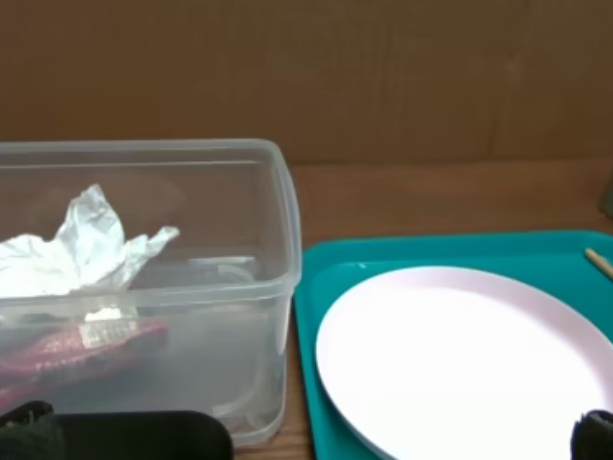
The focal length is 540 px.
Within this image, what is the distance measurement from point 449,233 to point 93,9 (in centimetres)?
40.8

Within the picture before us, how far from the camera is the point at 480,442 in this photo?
28.7 cm

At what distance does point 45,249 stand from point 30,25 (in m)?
0.30

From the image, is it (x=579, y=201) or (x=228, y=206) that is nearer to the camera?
(x=228, y=206)

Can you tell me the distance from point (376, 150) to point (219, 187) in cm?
28.0

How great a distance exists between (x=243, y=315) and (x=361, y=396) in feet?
0.35

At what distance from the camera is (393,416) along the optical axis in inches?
11.90

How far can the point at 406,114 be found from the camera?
2.006 feet

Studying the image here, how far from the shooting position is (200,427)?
248 millimetres

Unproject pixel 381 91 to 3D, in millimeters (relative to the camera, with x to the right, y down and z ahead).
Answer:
(83, -153, 595)

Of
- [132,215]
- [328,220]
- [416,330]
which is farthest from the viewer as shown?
[328,220]

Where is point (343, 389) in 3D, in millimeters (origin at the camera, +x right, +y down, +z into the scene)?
(22, 94, 310)

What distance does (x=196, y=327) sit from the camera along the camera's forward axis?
0.24 metres

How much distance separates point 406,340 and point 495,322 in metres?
0.07

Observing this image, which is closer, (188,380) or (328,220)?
(188,380)

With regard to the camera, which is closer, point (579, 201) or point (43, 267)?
point (43, 267)

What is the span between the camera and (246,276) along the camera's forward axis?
417mm

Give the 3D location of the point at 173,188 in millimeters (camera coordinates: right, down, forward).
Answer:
(-97, -30, 396)

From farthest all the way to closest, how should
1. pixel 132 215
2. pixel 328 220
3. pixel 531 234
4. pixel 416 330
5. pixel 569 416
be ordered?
pixel 328 220 > pixel 531 234 > pixel 132 215 > pixel 416 330 > pixel 569 416

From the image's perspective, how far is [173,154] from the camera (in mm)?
382

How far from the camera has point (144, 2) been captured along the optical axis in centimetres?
53.2

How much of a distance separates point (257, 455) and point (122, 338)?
0.10 m

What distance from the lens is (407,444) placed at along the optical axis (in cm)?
28.6
